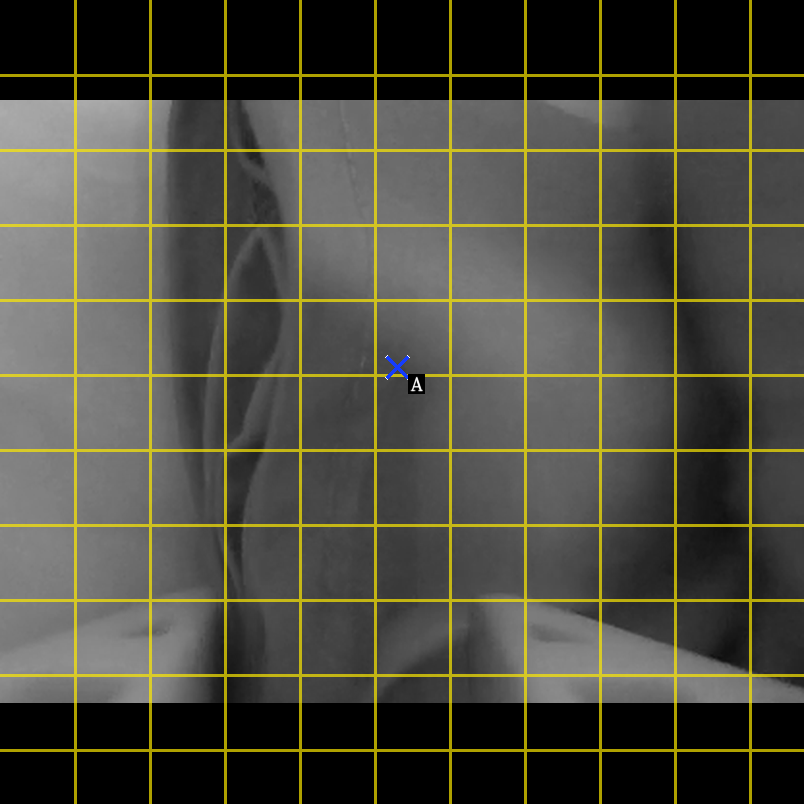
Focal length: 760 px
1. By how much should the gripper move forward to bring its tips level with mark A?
0.8cm
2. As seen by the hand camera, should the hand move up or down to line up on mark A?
up
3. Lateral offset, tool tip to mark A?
right 0.5cm
